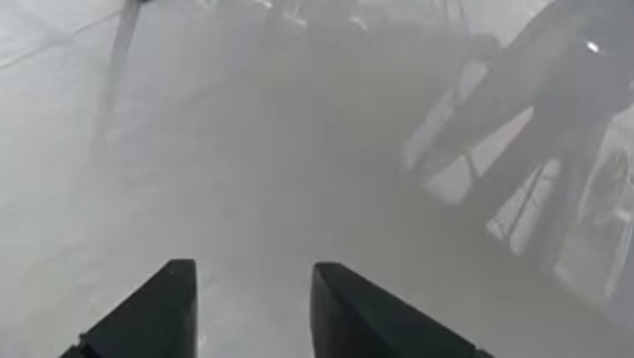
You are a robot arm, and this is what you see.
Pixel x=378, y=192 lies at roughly 13.3 in from the camera.
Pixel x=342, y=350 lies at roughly 3.6 in from the camera.
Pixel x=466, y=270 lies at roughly 12.6 in from the camera.
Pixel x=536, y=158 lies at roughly 16.2 in from the camera.
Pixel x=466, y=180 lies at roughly 14.7 in from the camera.
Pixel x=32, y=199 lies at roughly 10.0 in from the camera.
